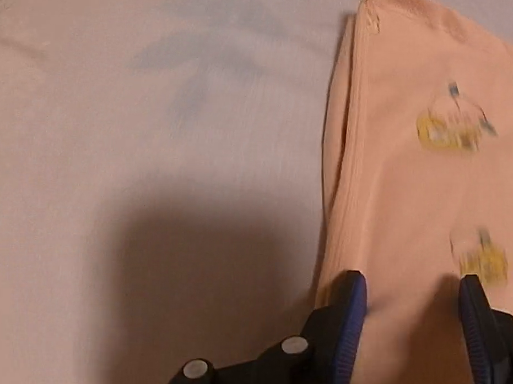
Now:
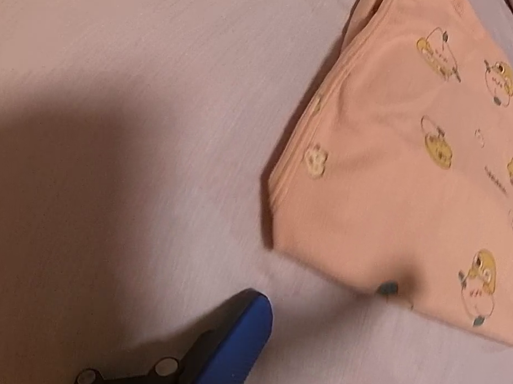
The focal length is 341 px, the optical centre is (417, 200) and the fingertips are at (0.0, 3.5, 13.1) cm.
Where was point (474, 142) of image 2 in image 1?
out of view
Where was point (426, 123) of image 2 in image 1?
[459, 245]
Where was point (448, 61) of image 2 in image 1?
[472, 117]
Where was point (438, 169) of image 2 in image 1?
[493, 293]
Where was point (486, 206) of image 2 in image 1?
out of view
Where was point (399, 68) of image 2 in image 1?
[400, 197]
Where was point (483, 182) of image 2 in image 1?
out of view
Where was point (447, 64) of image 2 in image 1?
[471, 123]
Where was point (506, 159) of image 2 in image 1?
out of view
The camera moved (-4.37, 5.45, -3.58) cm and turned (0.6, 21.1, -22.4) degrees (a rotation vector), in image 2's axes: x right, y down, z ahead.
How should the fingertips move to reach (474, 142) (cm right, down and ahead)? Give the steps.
In image 1: out of view, so can't triangulate
Depth ≈ 21.5 cm
Right of the camera = (x - centre x) · depth / focal length = (474 - 417) · 21.5 / 341 = 3.6 cm
Down from the camera = (y - centre y) · depth / focal length = (142 - 200) · 21.5 / 341 = -3.7 cm
Offset = (right, down, depth) - fingertips = (3.6, -3.7, 21.5) - (0.0, 3.5, 13.1) = (3.6, -7.2, 8.4) cm
Would the fingertips close on that exact spot? no
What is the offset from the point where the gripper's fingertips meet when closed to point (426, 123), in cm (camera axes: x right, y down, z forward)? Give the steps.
In image 1: (459, 245)
Lens distortion: small
Without the rotation = (459, 245) rotated by (-0.6, -21.1, 22.4) degrees = (313, 238)
Disparity in y = 238 - 123 = 115 px
Pixels from centre = 238 - 200 = 38 px
Depth = (focal length · move down - pixels from centre · move ahead) / disparity = (341 · 5.45 - 38 · (-3.58)) / 115 = (1858.45 - (-136.04)) / 115 = 1994.49 / 115 = 17.3 cm
Right of the camera = (x - centre x) · depth / focal length = (426 - 417) · 17.3 / 341 = 0.5 cm
Down from the camera = (y - centre y) · depth / focal length = (123 - 200) · 17.3 / 341 = -3.9 cm
Offset = (right, down, depth) - fingertips = (0.5, -3.9, 17.3) - (0.0, 3.5, 13.1) = (0.5, -7.4, 4.2) cm
Would the fingertips close on that exact spot? no
